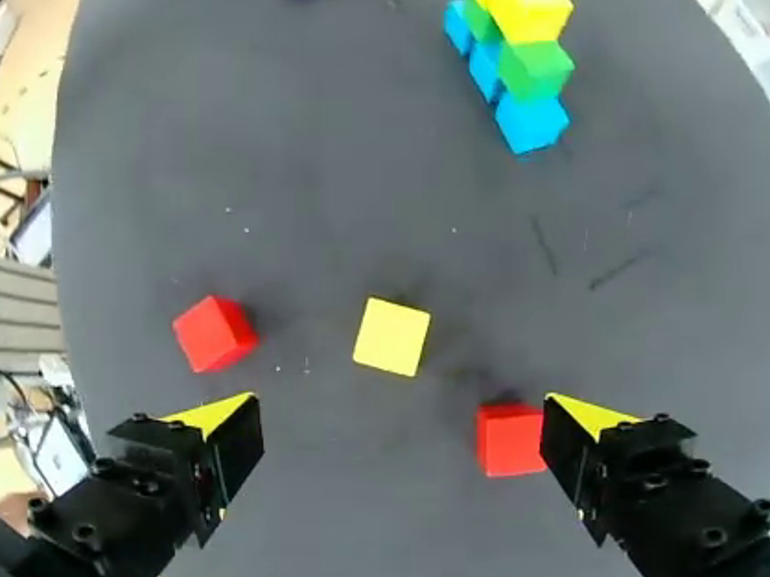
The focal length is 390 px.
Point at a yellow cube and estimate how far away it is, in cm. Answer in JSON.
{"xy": [393, 330], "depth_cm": 17.8}
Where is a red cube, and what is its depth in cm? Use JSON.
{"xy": [212, 332], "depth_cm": 17.6}
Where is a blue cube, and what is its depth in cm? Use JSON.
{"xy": [533, 124], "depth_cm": 20.0}
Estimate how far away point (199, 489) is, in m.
0.064
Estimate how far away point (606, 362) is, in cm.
20.5
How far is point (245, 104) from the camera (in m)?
0.234
